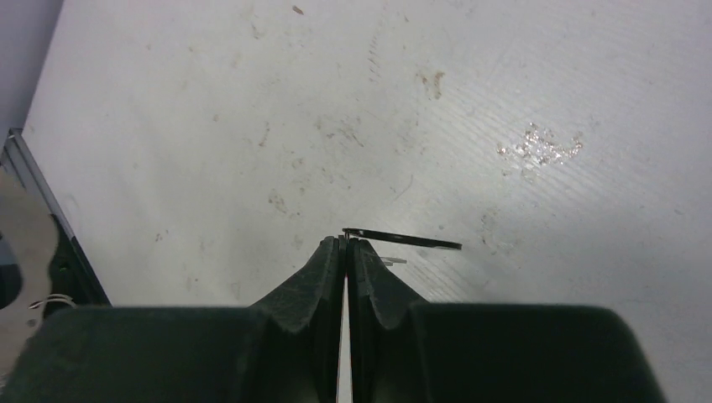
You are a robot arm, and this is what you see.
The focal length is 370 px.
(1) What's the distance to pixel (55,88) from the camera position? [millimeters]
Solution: It's roughly 476 millimeters from the lens.
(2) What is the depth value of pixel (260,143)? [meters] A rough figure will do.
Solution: The depth is 0.28 meters.
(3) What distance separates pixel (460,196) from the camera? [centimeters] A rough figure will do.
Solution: 20 centimeters.
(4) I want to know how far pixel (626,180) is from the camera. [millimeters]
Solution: Estimated at 161 millimeters.
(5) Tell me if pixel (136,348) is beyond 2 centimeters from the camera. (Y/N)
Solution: Y
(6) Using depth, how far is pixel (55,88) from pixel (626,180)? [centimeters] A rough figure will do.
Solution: Close to 62 centimeters.
